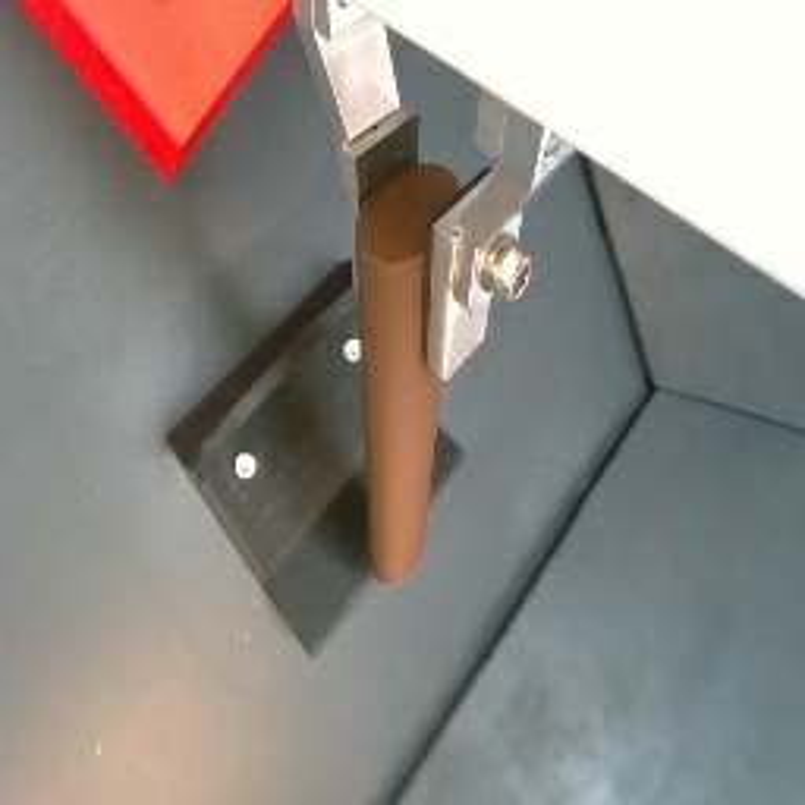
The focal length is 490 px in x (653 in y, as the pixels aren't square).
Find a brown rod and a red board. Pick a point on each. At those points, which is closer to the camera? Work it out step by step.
Brown rod: pixel (394, 221), depth ≈ 12.7 cm
Red board: pixel (165, 67), depth ≈ 18.7 cm
Comparison: 12.7 < 18.7
Closer to the camera: brown rod
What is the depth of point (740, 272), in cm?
37.8
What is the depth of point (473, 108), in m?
0.323
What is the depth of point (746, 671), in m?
0.343
